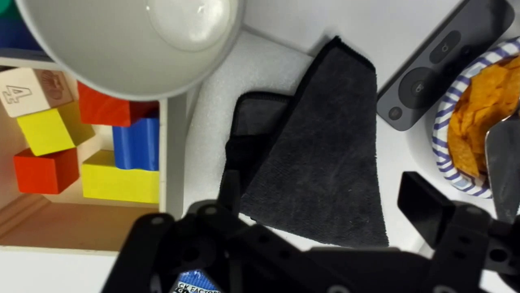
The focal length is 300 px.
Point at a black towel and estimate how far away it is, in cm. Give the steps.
Pixel: (300, 147)
Edges: (226, 151), (375, 140)
Apparent size = sqrt((375 - 226)**2 + (151 - 140)**2) = 149 px
Real size ~ 14.3 cm
Distance = focal length * real size / apparent size = 300 * 14.3 / 149 = 28.8 cm
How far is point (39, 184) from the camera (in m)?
0.23
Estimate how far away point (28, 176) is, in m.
0.22
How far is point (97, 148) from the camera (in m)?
0.25
